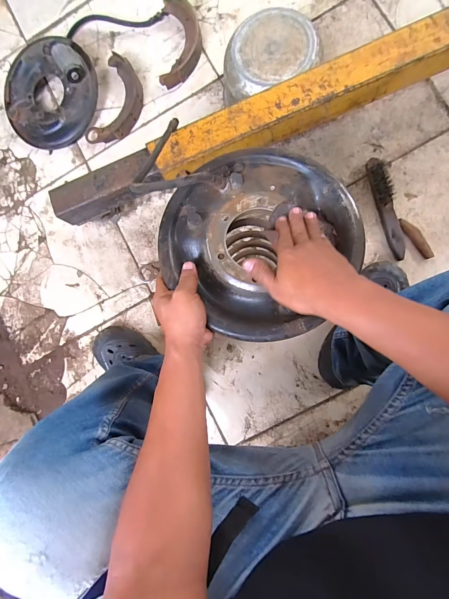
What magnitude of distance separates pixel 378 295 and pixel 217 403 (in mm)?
519

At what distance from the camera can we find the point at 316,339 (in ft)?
2.238

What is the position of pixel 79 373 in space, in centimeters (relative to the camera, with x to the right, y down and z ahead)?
(-36.4, 18.7, 76.1)

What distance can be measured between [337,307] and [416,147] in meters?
0.613

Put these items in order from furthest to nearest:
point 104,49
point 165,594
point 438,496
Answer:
point 104,49 > point 438,496 > point 165,594

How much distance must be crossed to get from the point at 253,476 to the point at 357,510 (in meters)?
0.112

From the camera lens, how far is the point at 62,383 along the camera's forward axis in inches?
30.29

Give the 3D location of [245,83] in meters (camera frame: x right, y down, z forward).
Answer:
(0.043, -0.441, 0.618)

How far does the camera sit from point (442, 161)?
0.670 metres

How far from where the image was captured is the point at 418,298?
1.395 feet

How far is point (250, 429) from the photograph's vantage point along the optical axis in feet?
2.262

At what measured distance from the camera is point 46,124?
77.1 cm

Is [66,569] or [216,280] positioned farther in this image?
[216,280]

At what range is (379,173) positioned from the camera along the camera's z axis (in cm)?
65.1

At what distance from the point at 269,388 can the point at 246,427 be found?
10.4cm

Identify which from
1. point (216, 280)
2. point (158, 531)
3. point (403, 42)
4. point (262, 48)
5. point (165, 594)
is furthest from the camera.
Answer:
point (262, 48)

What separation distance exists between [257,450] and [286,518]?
9.2 cm

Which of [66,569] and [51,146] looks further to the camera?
[51,146]

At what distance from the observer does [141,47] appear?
772 mm

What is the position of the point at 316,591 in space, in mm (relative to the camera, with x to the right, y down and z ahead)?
(71, 227, 235)

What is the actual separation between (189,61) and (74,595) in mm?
958

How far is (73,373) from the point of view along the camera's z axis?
2.503ft

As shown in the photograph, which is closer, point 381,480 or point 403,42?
point 381,480
